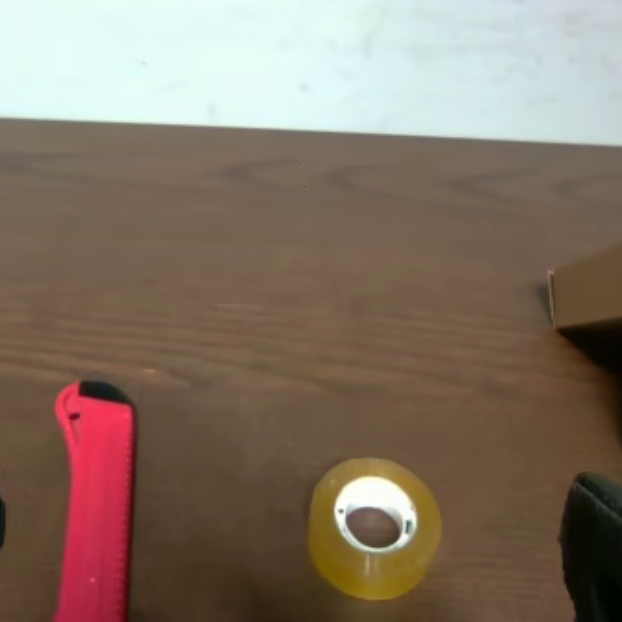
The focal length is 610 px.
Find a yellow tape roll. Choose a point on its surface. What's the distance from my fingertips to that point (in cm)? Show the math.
Where the fingertips would meet: at (271, 502), depth ≈ 9.5 cm
Yellow tape roll: at (374, 572), depth ≈ 23.4 cm
Forward = object depth - fingertip depth = 23.4 - 9.5 = 13.9 cm
Right of the fingertips ≈ 3.8 cm
Down from the fingertips ≈ 7.7 cm
Straight-line distance = √(forward² + right² + down²) = √(13.9² + 3.8² + 7.7²) = 16.3 cm
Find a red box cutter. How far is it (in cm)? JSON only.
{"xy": [93, 407], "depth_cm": 29.0}
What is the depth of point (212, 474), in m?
0.282
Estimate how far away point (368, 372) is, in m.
0.340
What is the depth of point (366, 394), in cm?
32.6
